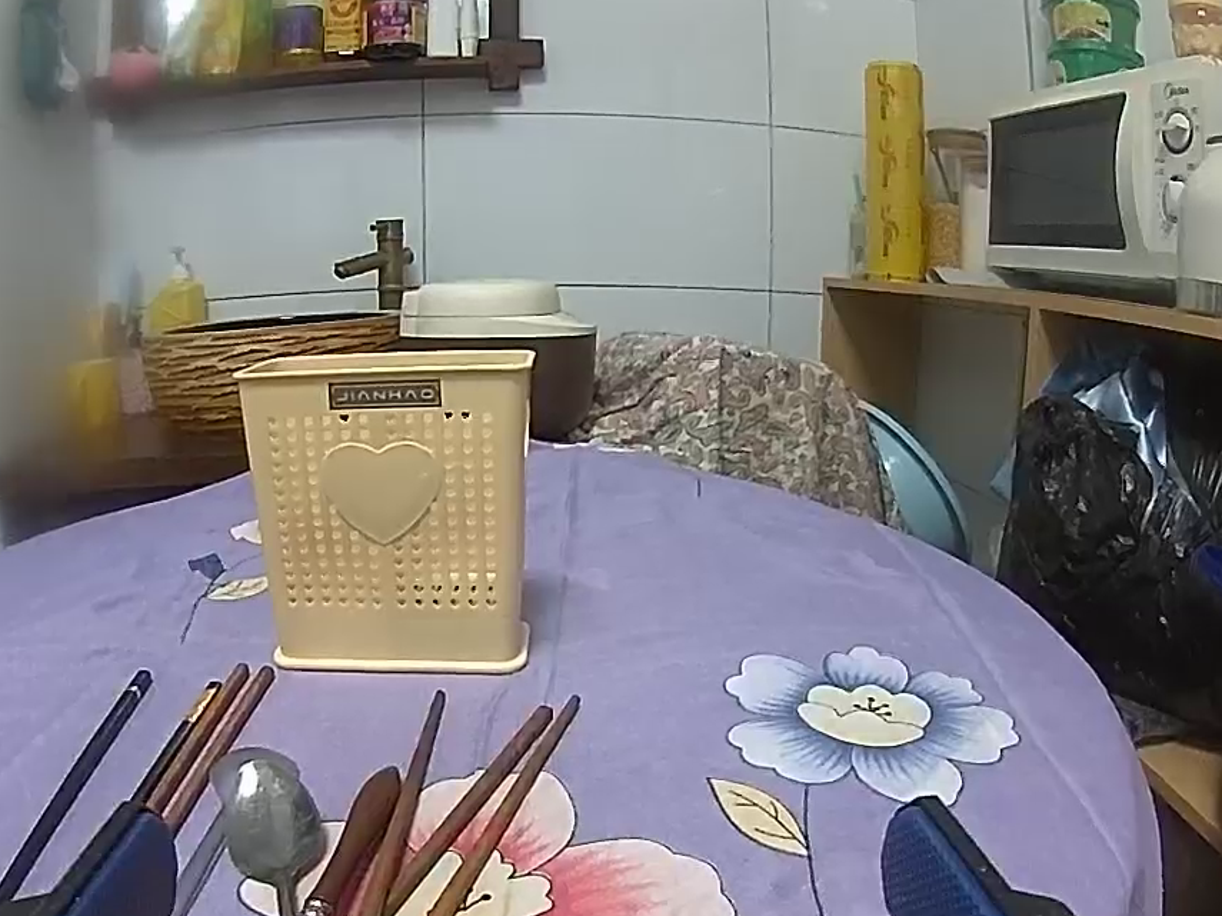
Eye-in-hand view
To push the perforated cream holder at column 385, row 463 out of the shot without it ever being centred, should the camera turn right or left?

right

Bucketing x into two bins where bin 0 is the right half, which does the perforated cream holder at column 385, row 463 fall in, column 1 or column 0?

column 1

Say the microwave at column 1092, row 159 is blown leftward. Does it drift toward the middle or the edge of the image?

the middle

